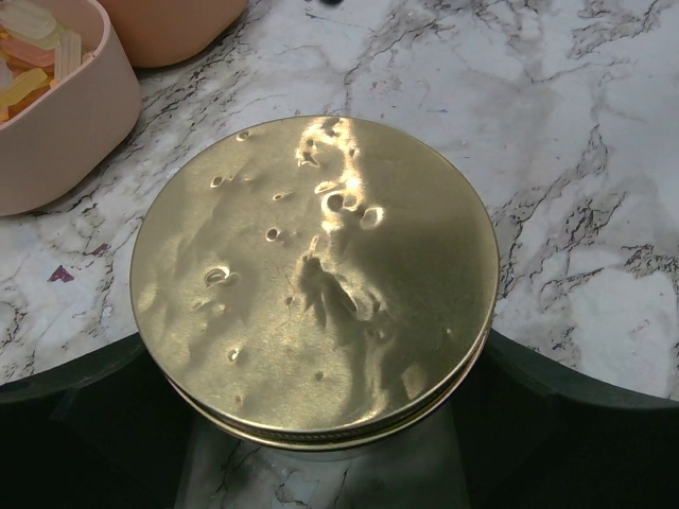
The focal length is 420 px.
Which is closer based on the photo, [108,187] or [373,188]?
[373,188]

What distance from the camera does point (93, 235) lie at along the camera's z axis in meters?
0.171

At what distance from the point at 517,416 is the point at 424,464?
0.200ft

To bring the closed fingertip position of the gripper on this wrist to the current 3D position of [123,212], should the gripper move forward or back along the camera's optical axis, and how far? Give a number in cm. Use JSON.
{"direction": "forward", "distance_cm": 2.7}

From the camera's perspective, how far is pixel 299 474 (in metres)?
0.130

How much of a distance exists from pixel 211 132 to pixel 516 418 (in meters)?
0.177

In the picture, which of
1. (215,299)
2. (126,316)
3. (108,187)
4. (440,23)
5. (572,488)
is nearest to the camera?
(572,488)

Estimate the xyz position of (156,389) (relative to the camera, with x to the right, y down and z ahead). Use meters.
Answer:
(-0.047, 0.033, 0.103)

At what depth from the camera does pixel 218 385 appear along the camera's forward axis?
7.8 centimetres

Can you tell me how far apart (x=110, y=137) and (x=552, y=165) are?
0.648ft

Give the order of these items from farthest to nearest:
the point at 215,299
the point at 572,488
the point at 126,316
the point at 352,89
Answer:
the point at 352,89
the point at 126,316
the point at 215,299
the point at 572,488

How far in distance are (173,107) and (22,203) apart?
0.080 m

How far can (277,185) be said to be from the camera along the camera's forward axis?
0.100 m

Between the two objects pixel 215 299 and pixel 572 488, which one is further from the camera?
pixel 215 299

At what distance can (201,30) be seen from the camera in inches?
8.25

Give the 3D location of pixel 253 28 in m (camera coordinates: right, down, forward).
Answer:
(-0.052, -0.133, 0.236)

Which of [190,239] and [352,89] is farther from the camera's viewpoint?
[352,89]

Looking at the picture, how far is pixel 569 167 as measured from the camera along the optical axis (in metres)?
0.190

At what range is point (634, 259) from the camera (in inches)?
6.58

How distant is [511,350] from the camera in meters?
0.098

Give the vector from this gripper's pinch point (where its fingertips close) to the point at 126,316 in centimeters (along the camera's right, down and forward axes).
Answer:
(-7.4, 0.2, 0.5)

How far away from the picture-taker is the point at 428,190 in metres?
0.098

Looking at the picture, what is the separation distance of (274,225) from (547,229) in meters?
0.129

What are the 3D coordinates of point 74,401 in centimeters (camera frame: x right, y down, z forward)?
(-4.7, 2.5, 7.2)

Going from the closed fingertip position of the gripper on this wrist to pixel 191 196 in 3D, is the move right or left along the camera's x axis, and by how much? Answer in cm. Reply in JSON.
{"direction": "left", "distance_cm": 2.9}

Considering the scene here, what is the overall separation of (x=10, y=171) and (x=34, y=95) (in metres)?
0.059

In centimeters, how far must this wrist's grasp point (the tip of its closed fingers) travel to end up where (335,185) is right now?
6.2
